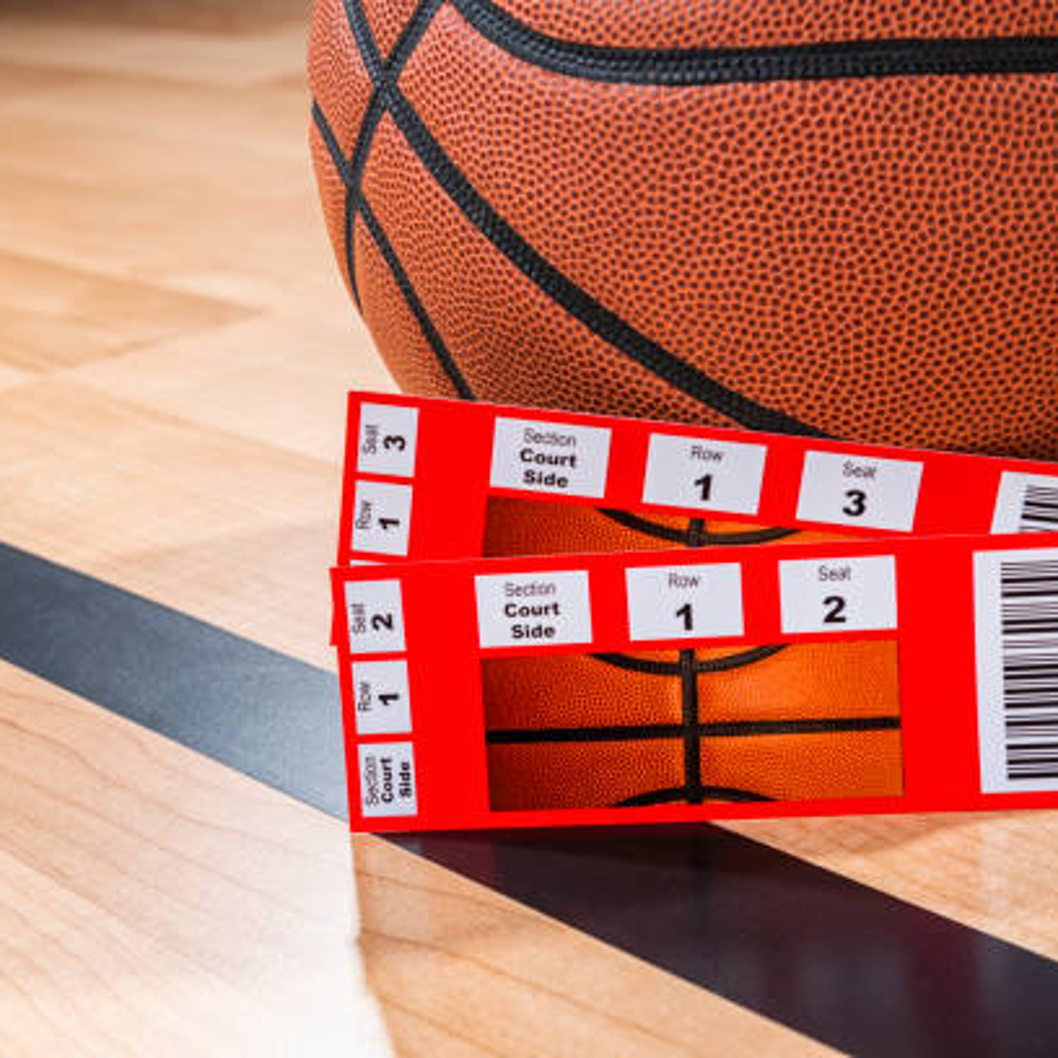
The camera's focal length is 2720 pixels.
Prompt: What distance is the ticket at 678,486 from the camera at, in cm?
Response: 47.4

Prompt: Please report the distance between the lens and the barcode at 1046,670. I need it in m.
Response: 0.475

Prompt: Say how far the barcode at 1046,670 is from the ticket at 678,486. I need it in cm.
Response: 7.2

